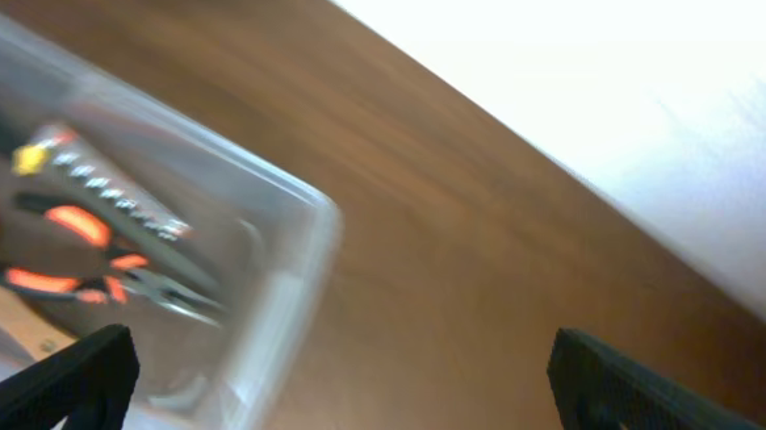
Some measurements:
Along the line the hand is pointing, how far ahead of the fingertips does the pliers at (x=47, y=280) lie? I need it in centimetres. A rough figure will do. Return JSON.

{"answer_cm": 17}

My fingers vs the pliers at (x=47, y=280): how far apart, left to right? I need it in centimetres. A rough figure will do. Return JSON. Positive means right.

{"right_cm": -20}

